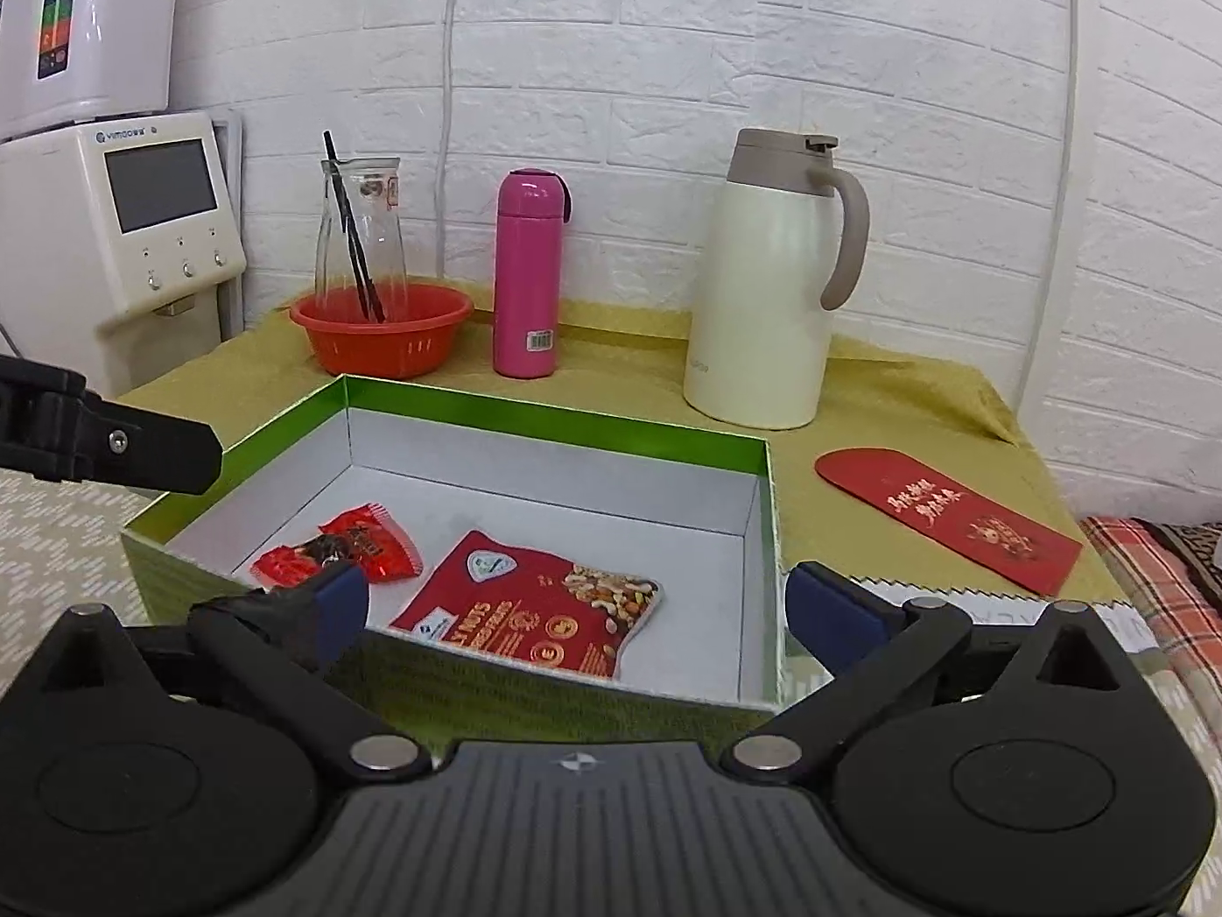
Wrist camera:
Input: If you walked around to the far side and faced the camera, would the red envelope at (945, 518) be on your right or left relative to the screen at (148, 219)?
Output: Left.
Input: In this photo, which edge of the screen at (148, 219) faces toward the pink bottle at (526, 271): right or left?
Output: Right.
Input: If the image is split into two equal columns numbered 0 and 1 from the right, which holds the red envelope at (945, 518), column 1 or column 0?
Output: Column 0.
